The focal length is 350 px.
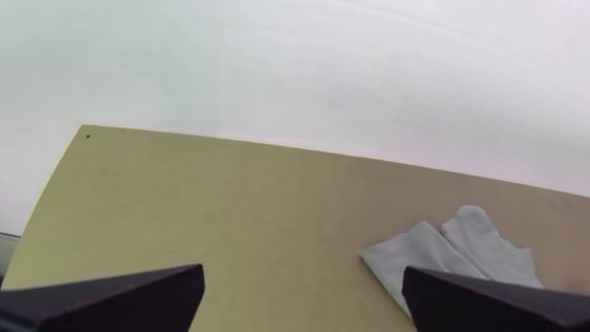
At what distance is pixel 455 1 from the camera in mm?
372

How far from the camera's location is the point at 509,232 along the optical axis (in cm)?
45.9

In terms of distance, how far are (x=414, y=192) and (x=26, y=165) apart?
69.4 cm

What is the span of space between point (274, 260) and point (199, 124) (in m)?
0.236

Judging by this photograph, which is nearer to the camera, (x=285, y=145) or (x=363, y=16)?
(x=363, y=16)

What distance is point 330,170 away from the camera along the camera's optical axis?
0.479 m

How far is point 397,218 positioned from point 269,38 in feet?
0.926

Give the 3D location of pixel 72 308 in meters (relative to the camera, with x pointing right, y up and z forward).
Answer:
(-0.038, -0.023, 0.045)

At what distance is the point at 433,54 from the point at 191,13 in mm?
317

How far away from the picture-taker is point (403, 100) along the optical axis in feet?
1.563

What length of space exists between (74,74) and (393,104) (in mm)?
465

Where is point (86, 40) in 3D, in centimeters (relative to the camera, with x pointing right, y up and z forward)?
(-27.8, 17.1, 37.9)

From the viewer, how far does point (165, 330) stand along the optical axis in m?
0.076

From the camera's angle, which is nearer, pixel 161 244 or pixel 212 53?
pixel 161 244

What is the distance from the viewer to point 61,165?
1.285 ft

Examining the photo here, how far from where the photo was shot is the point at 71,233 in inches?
12.87

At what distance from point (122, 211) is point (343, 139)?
32.7 centimetres

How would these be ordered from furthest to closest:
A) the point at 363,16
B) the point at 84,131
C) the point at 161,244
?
the point at 84,131 > the point at 363,16 > the point at 161,244

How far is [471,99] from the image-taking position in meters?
0.474

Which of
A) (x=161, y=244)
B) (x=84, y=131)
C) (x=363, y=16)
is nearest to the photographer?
(x=161, y=244)

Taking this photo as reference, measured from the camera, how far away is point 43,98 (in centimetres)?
42.9

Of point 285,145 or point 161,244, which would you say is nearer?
point 161,244

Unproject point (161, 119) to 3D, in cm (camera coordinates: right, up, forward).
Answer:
(-19.5, 7.0, 47.8)
